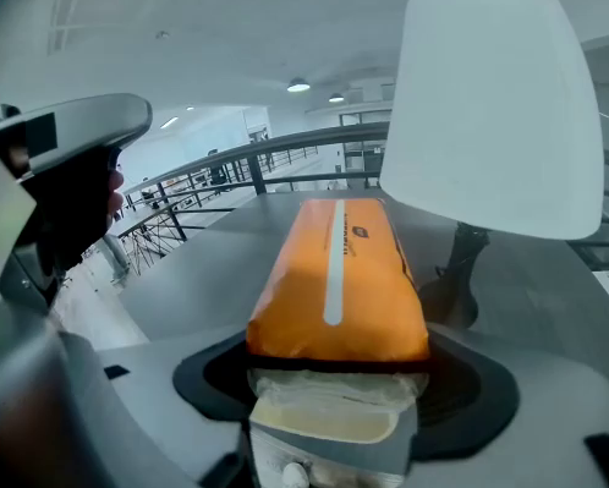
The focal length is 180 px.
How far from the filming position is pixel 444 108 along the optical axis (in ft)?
0.255

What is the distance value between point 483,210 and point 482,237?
123 millimetres

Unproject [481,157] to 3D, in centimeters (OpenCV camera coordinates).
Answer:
(9.3, -4.7, 6.6)

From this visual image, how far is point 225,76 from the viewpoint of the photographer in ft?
10.045

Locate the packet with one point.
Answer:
(335, 283)

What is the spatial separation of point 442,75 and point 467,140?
0.171 feet

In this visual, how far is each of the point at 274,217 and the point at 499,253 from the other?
0.708 metres

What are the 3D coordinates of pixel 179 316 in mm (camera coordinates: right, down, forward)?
(-273, 155, 363)

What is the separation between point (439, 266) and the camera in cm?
31.2

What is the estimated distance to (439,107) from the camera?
0.264ft

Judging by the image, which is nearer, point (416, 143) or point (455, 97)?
point (455, 97)

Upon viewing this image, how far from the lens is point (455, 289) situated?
0.198 m

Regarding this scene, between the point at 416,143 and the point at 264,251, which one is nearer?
the point at 416,143

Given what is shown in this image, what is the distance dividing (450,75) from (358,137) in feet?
2.686

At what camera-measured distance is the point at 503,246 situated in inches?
11.25

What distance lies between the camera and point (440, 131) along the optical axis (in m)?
0.083

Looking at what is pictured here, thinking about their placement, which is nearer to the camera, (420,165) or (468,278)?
(420,165)

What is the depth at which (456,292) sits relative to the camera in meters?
0.199
